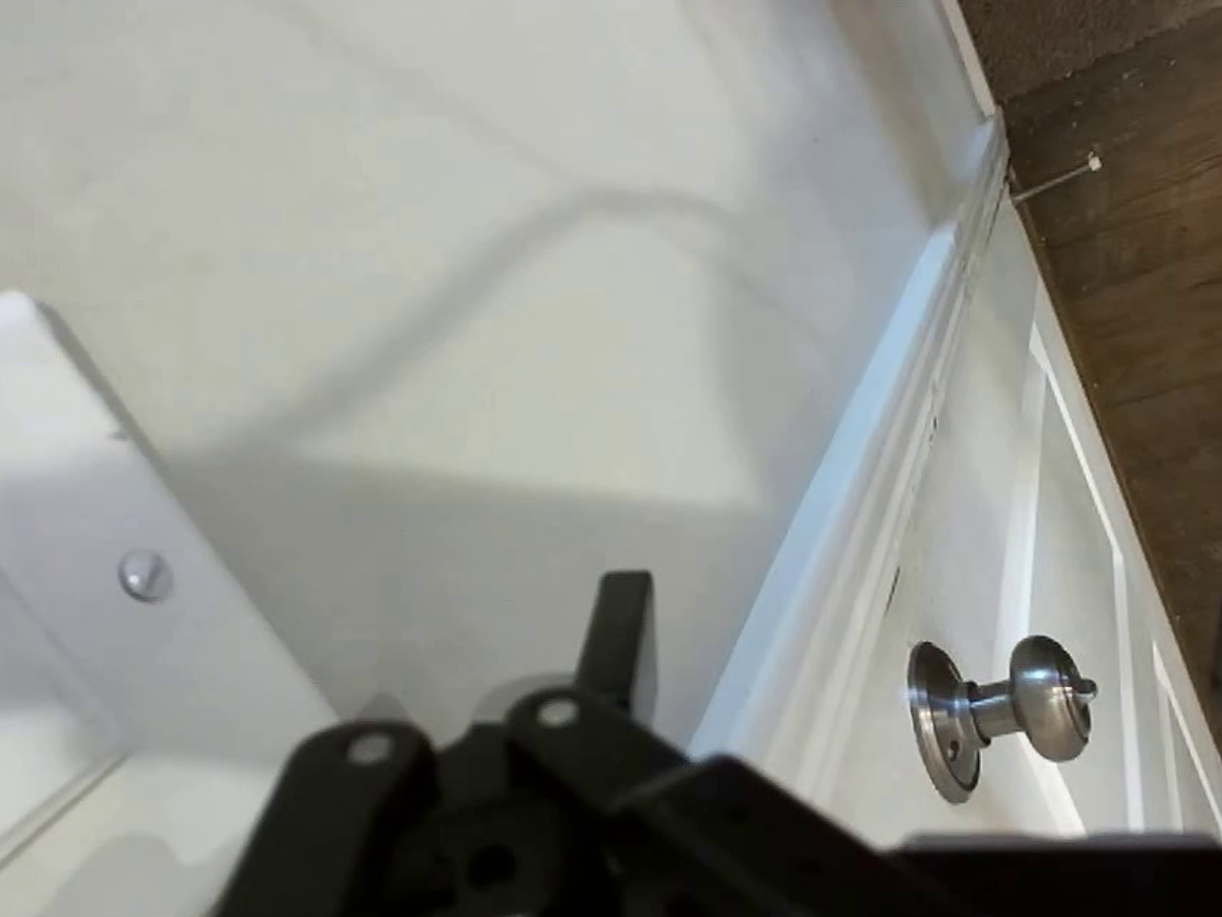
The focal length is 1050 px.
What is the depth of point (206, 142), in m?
0.18
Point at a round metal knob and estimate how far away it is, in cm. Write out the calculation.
Location: (1037, 704)
Opposite edges: (914, 723), (1089, 714)
Apparent span = √((1089 - 914)² + (723 - 714)²) = 175 px
Actual span ≈ 7.0 cm
Distance = focal length · actual span / apparent span = 1050 · 7.0 / 175 = 42.0 cm
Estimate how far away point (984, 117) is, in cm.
116.9
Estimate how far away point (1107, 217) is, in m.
1.27
